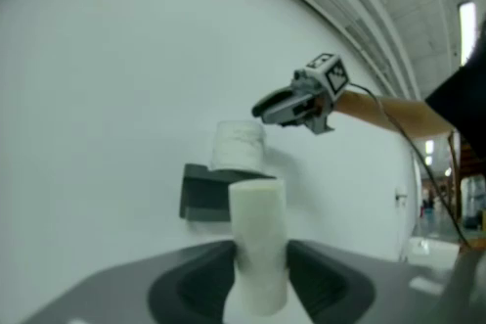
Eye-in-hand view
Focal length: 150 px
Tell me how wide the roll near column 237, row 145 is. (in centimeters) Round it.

around 9 centimeters

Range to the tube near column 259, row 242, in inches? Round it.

around 3 inches

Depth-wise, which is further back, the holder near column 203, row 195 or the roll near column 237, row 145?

the holder

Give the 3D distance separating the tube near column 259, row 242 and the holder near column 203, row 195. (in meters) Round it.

around 0.23 meters

